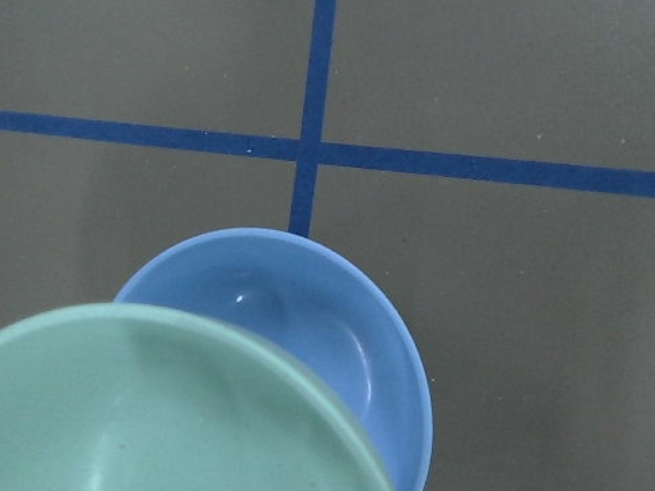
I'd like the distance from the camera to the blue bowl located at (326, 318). Seen from the camera, the blue bowl located at (326, 318) lies at a depth of 25.8 centimetres.
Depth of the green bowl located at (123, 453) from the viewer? The range from the camera to the green bowl located at (123, 453) is 19.8 centimetres.
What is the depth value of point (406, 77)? The image puts point (406, 77) at a depth of 26.4 centimetres.
